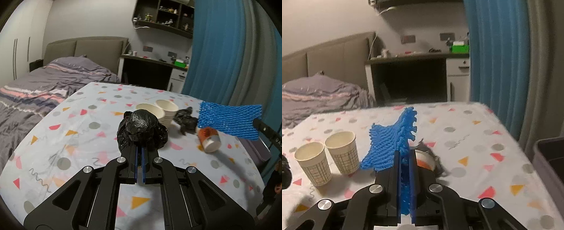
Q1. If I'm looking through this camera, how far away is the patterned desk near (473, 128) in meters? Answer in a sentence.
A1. It's about 0.483 m away.

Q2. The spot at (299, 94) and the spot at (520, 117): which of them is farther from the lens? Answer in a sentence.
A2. That's the spot at (299, 94).

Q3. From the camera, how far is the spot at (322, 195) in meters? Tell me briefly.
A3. Depth: 0.252 m.

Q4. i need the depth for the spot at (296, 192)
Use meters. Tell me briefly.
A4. Close to 0.247 m.

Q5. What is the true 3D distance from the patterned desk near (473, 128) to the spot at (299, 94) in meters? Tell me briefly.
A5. Roughly 1.720 m.

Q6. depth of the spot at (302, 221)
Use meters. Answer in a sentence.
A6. The camera is 0.048 m from the spot at (302, 221).

